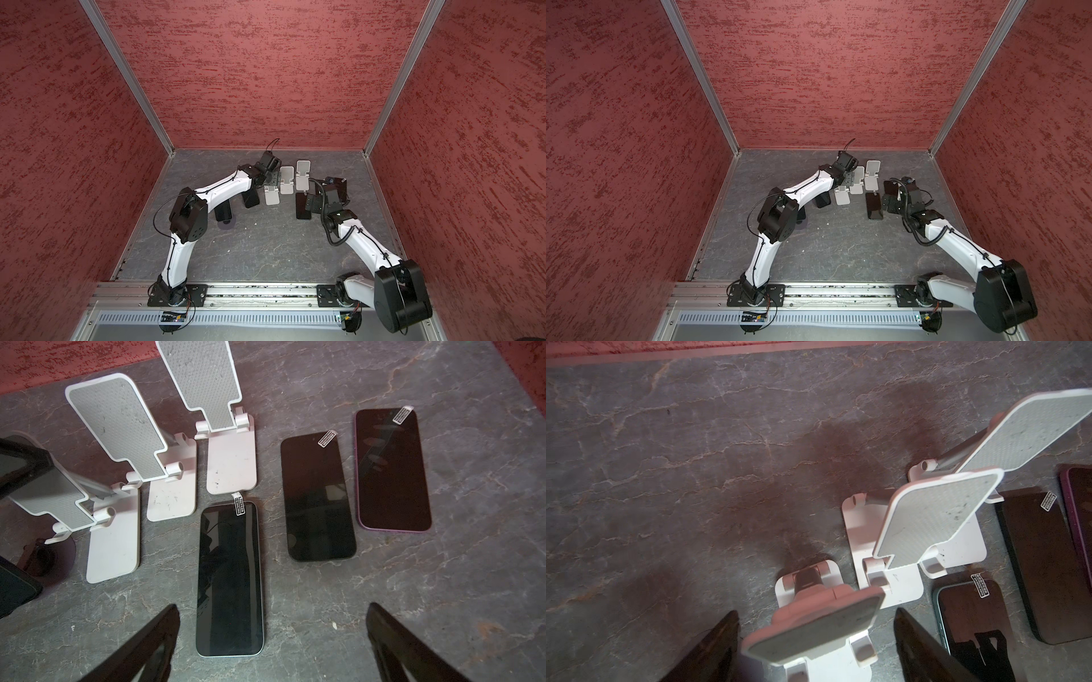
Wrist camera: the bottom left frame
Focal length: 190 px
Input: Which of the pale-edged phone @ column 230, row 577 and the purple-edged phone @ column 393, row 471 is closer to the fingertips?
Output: pale-edged phone
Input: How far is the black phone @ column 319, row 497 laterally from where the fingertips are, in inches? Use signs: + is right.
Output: 2.3
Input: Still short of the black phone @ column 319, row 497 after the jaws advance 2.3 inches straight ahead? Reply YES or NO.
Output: YES
